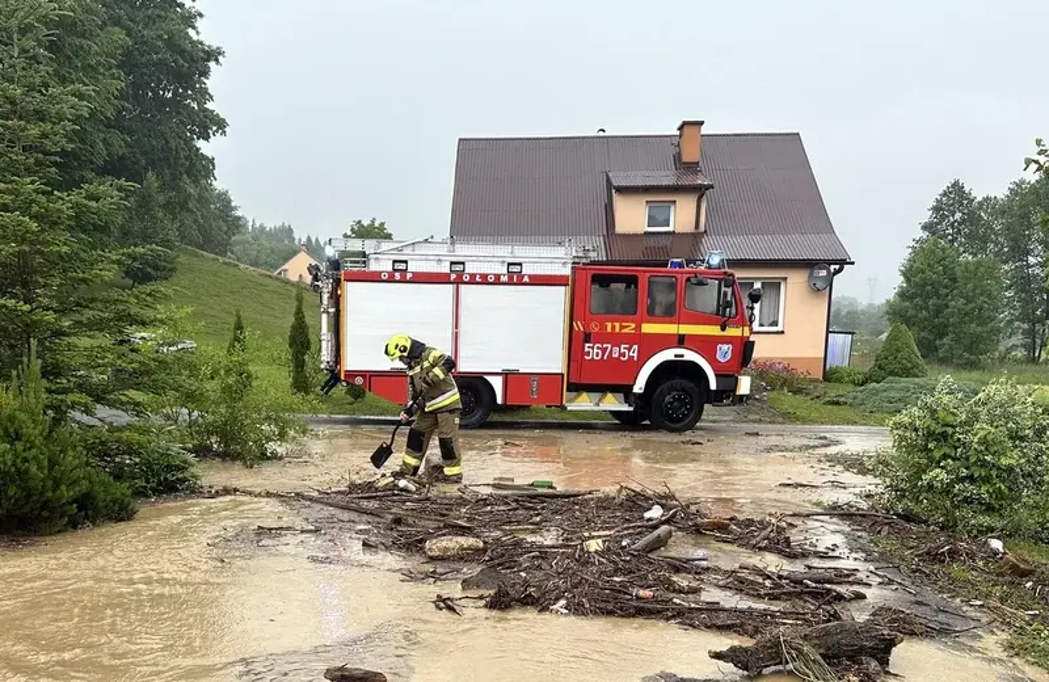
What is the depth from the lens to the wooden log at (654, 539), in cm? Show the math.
Edge pixels: (634, 553), (674, 528)
True size parallel to the image plane ≈ 36.8 cm
Size in pixels = √((674 − 634)² + (553 − 528)²) = 47 px
Focal length ≈ 770 px
Depth = focal length × true size / size in pixels = 770 × 36.8 / 47 = 602.9 cm
